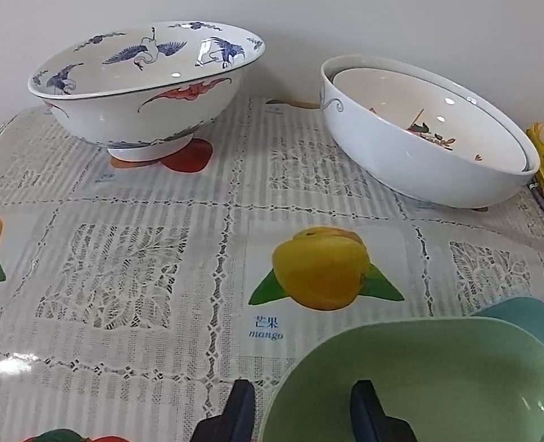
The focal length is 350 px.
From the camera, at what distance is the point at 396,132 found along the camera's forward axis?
195 millimetres

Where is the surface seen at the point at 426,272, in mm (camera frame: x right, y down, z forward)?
(95, 29, 199)

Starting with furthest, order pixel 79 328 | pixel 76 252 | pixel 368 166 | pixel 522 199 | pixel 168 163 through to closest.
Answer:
1. pixel 522 199
2. pixel 168 163
3. pixel 368 166
4. pixel 76 252
5. pixel 79 328

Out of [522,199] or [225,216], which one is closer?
[225,216]

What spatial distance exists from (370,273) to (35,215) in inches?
9.01

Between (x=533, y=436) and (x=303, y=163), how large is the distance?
0.775 feet

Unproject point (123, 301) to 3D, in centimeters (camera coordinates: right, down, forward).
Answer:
(-7.8, 3.8, 16.7)

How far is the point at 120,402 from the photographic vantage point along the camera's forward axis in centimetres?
13.0

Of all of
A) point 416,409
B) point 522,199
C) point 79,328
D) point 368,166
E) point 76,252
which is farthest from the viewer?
point 522,199

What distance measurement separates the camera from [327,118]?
248 millimetres

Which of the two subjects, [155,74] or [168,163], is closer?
[168,163]

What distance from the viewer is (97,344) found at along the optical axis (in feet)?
0.486

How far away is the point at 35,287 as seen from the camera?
0.167 meters

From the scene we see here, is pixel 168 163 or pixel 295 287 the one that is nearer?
pixel 295 287

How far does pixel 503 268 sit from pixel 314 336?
15.8 centimetres

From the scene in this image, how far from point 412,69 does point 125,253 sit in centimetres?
31.7

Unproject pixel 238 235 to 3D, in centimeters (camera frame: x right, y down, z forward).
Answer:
(-2.0, 0.8, 20.5)

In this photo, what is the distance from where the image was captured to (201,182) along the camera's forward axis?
0.241m

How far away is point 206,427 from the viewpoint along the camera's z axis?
0.083m

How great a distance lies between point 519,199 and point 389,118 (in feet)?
0.521

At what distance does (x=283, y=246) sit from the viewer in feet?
0.642

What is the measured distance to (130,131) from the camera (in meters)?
0.202

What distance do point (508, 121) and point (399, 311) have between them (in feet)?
0.787
